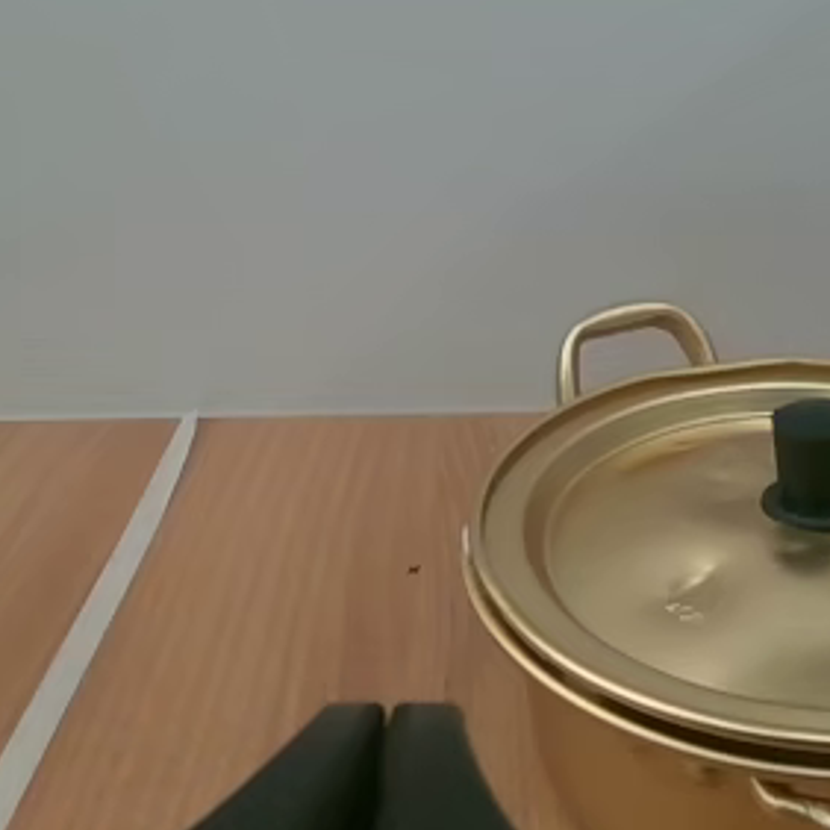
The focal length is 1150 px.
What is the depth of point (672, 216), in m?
0.455
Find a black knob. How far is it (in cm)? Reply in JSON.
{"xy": [822, 434], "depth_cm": 26.6}
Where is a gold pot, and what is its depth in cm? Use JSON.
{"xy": [828, 610], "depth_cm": 25.2}
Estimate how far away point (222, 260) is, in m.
0.468
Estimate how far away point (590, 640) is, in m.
0.252
